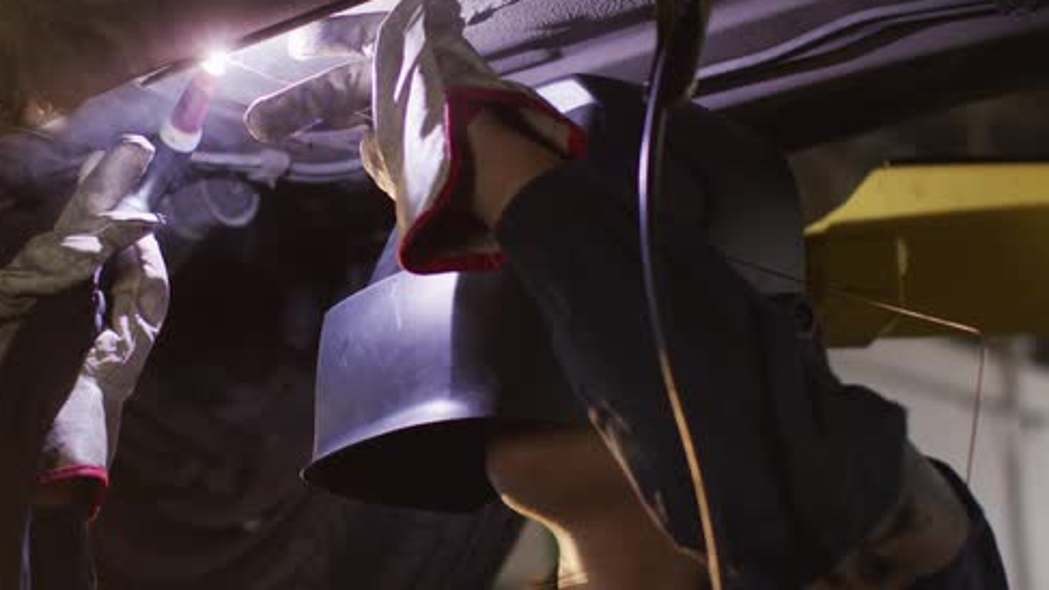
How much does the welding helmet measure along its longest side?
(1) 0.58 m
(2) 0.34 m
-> 2
